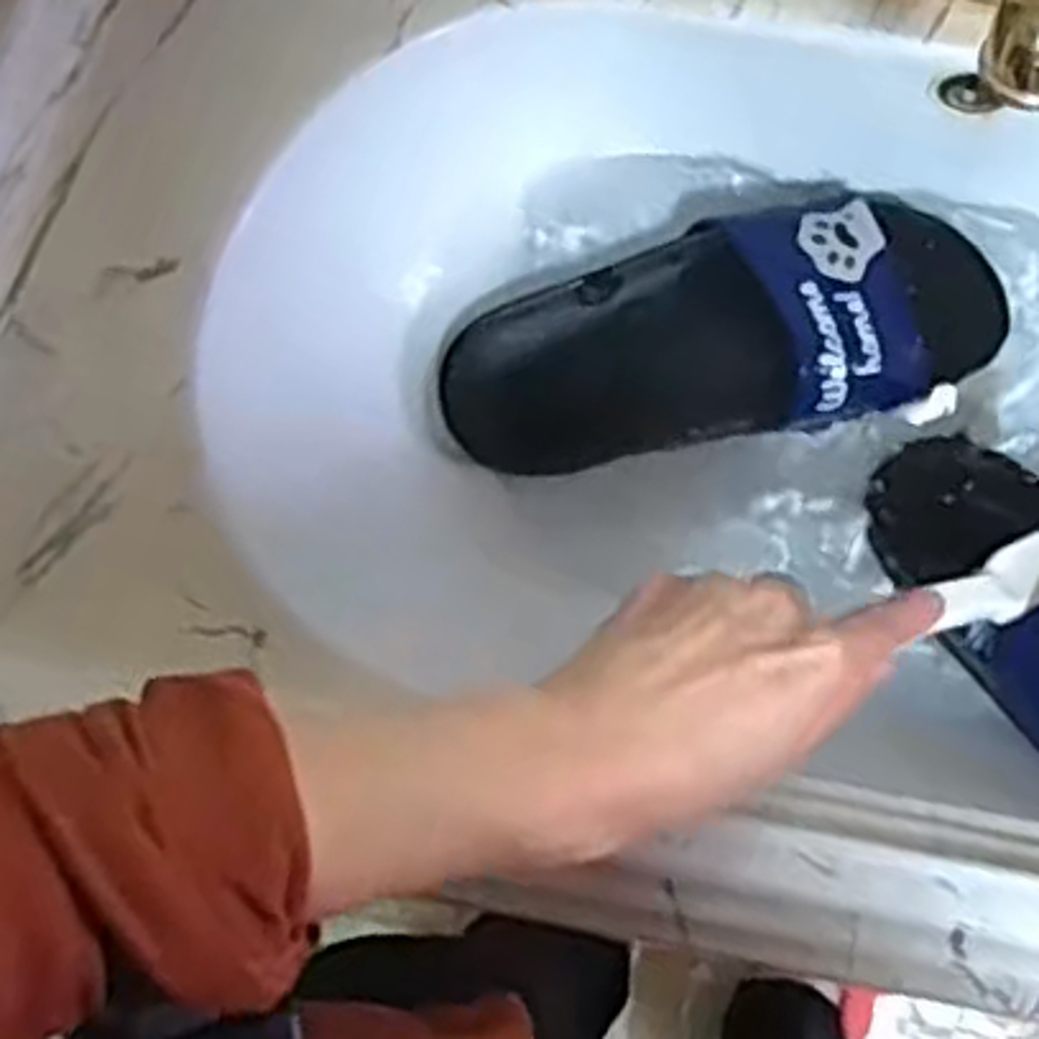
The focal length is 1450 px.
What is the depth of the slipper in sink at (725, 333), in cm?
64.7
